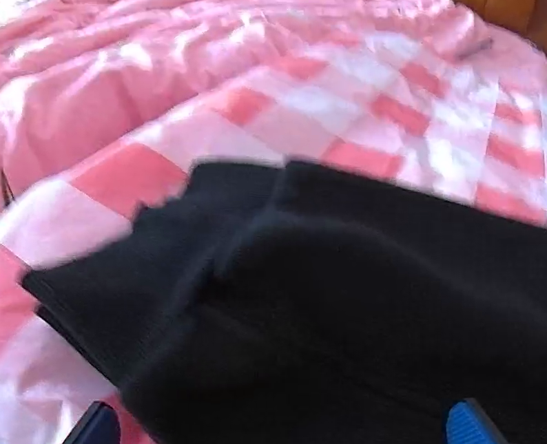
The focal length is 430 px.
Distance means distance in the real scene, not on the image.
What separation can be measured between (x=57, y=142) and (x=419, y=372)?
0.37m

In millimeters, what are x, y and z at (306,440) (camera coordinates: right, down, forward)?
(11, 71, 127)

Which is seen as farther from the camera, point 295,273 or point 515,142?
point 515,142

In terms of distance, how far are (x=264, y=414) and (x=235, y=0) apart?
0.93 meters

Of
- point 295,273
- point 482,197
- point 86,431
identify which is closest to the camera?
point 86,431

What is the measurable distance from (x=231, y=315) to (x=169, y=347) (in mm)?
26

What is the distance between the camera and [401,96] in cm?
39.8

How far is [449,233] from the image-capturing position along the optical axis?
203mm

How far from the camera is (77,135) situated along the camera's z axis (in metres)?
0.38

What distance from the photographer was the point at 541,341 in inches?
5.60

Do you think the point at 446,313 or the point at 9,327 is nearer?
the point at 446,313

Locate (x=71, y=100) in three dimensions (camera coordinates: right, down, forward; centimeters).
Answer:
(-20.1, -12.8, 38.4)

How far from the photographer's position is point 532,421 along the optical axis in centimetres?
13.3

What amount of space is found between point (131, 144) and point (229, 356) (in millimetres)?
182

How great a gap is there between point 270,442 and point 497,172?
0.27m

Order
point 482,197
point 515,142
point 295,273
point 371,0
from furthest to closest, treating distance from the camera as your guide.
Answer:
point 371,0 > point 515,142 > point 482,197 > point 295,273

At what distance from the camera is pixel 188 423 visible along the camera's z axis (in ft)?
0.41

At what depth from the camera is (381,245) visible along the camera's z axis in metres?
0.16

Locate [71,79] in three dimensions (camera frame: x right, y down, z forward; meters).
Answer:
(-0.216, -0.162, 0.409)

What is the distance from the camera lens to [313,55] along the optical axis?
1.368 ft

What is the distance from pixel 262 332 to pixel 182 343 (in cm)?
2.9

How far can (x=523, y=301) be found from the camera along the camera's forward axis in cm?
17.2
